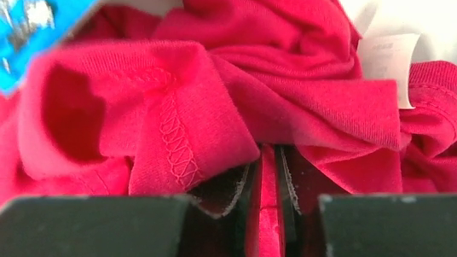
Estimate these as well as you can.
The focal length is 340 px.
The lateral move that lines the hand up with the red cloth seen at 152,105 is 3.1 centimeters to the left.
